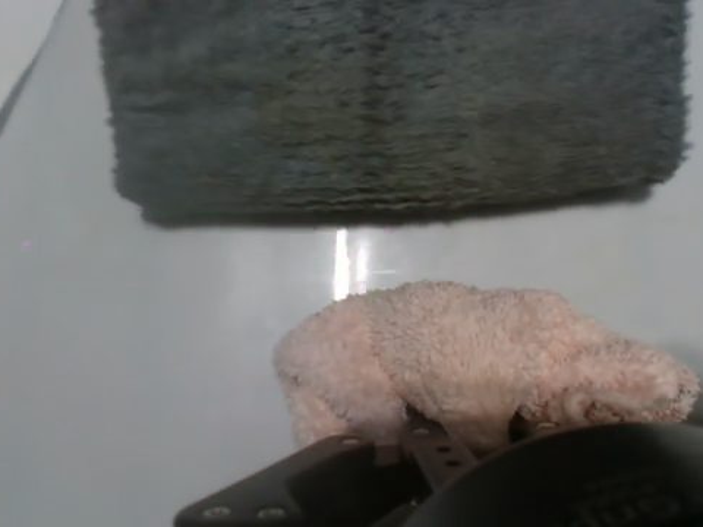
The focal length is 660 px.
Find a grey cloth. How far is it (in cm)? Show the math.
Location: (309, 109)
Edge pixels: (112, 111), (686, 111)
Span in the image = 686 − 112 = 574 px
Actual span ≈ 18.5 cm
Depth = focal length × actual span ÷ span in the image = 660 × 18.5 ÷ 574 = 21.3 cm
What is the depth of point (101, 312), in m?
0.248
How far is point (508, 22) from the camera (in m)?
0.213
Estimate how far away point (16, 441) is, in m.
0.242
